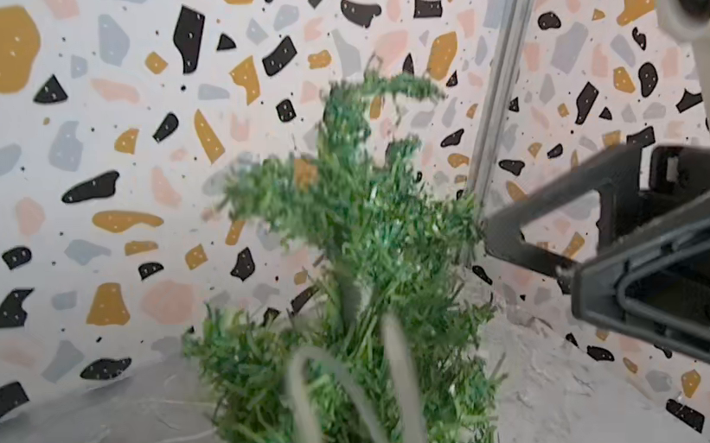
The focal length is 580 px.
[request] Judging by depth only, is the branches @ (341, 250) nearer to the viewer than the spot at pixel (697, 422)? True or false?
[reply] True
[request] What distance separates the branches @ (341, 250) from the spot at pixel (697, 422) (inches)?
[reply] 29.9 inches
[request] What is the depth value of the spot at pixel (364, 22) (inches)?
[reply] 28.3 inches
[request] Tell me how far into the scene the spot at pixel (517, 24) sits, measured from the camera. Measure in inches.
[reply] 33.4 inches
